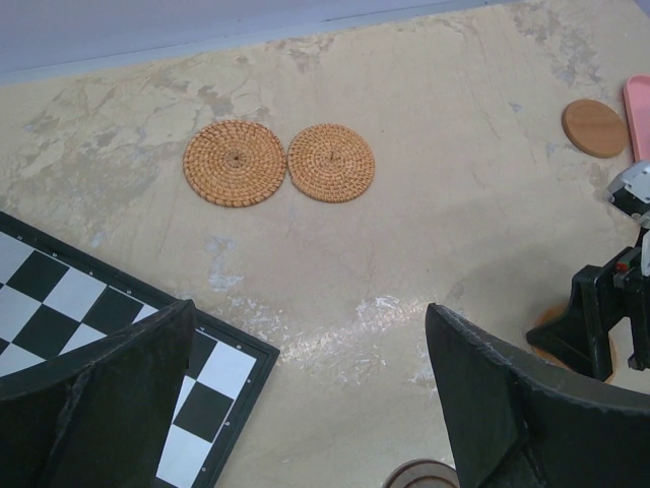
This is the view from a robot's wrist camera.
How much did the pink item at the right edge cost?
Can't tell its price from a photo.

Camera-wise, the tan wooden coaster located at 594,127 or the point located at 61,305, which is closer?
The point located at 61,305

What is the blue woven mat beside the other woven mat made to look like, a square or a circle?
A circle, but it's tan, not blue.

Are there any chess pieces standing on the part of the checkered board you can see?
No, the visible part of the checkered board has no pieces on it.

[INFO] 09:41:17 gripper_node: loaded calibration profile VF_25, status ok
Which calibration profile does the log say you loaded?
The log says I loaded calibration profile VF_25.

